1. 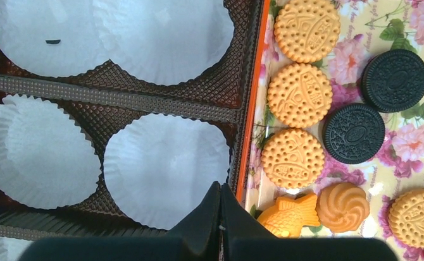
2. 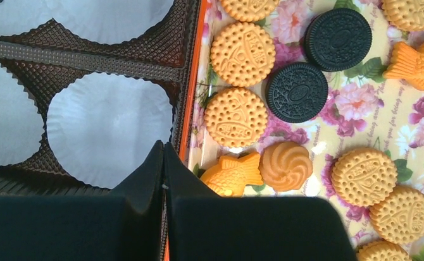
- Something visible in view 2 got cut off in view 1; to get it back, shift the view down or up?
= down
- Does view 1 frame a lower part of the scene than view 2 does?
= no
